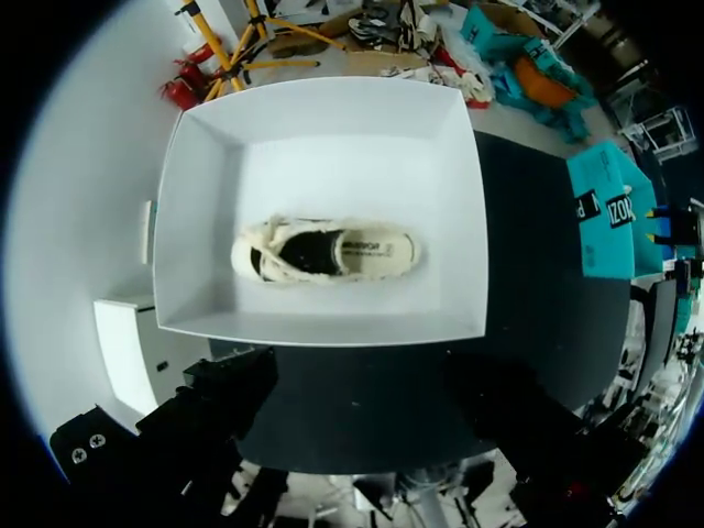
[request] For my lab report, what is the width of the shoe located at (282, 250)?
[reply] Approximately 7 centimeters
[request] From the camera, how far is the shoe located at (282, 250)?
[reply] Approximately 28 centimeters
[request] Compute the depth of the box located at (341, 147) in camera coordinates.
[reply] Approximately 34 centimeters
